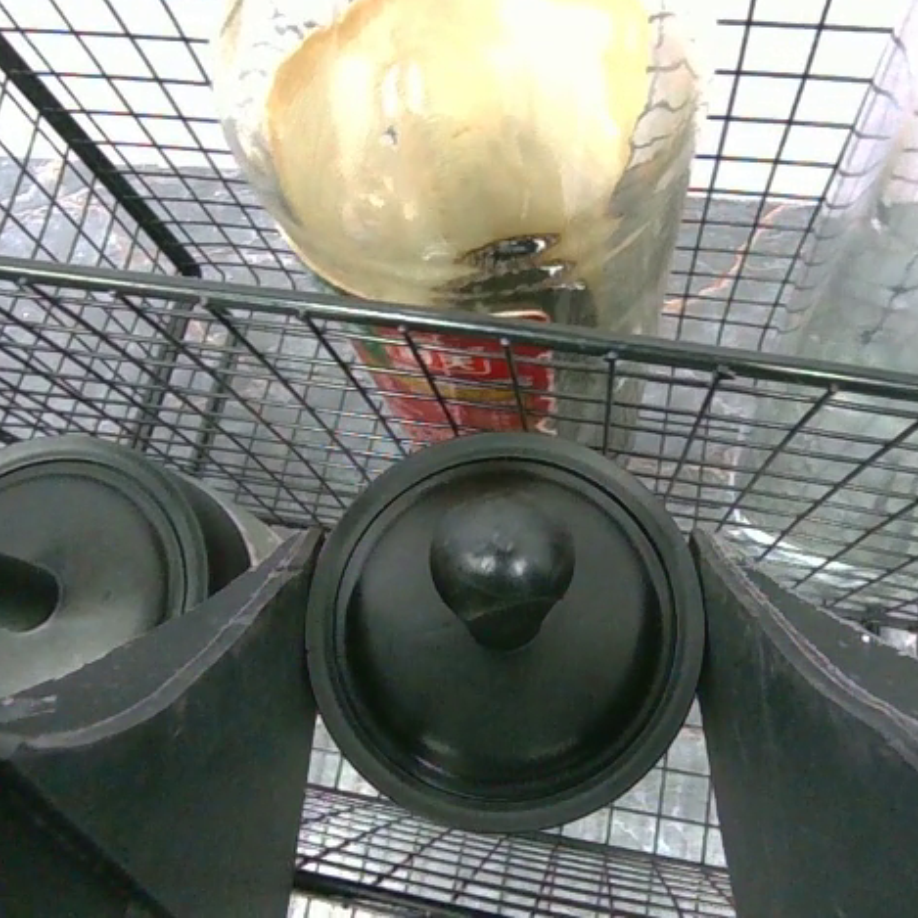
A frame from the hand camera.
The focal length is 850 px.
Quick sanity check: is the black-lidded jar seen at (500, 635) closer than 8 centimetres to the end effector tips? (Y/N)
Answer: Y
